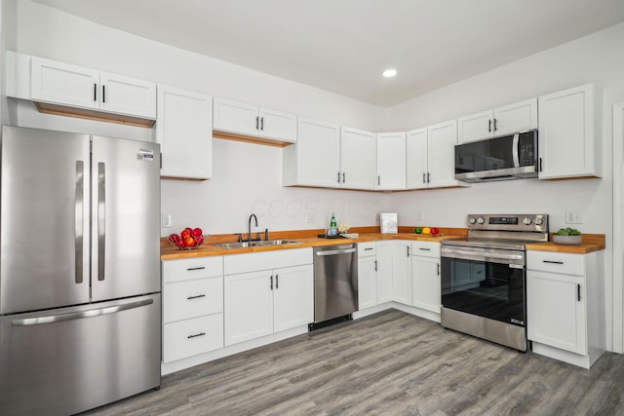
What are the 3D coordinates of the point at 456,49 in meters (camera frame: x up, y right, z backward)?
(1.59, 1.45, -3.07)

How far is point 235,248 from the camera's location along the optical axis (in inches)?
108

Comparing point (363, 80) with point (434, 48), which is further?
point (363, 80)

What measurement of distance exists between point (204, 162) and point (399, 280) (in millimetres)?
2695

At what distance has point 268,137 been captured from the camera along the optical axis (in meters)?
3.31

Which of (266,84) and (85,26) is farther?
(266,84)

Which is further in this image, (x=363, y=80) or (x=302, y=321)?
(x=363, y=80)

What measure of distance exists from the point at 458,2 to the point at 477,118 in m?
1.36

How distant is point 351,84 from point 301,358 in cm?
323

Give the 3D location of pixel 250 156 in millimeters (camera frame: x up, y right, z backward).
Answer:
(590, -707, -3494)

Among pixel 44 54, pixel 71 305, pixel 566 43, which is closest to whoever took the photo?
pixel 71 305

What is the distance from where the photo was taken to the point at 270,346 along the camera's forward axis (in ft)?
9.65

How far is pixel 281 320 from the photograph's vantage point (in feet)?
9.82

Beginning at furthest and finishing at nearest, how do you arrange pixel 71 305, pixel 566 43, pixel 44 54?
pixel 566 43 > pixel 44 54 > pixel 71 305

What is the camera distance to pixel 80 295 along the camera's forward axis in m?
1.95

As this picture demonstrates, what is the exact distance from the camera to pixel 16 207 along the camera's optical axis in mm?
1794

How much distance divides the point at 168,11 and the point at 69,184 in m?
1.58

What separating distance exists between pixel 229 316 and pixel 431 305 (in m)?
2.26

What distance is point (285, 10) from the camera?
2467 mm

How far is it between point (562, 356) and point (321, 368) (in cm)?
204

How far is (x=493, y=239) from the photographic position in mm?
3404

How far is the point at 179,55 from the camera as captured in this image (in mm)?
3045

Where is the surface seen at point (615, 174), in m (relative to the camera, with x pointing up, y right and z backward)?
(0.29, 2.65, -2.67)
